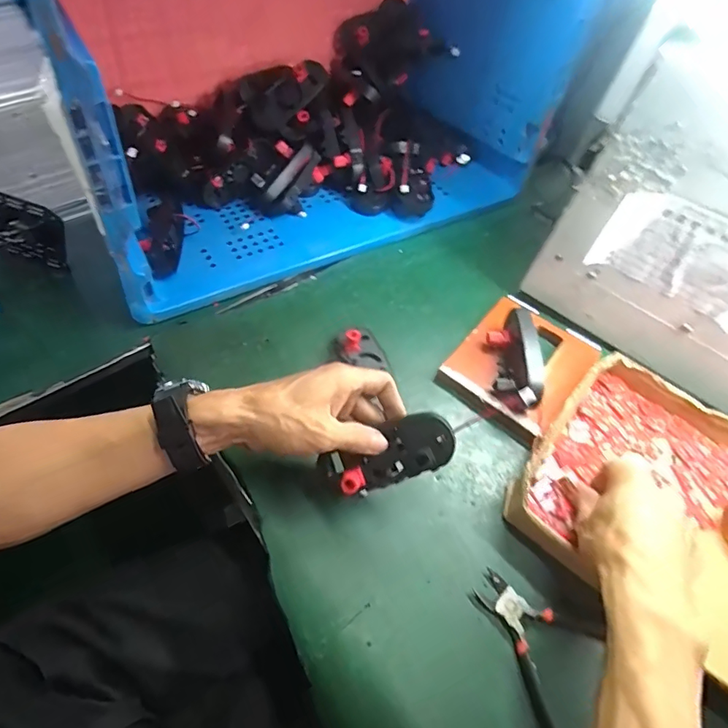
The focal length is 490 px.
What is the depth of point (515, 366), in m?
0.482
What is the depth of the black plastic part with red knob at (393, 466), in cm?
40.1
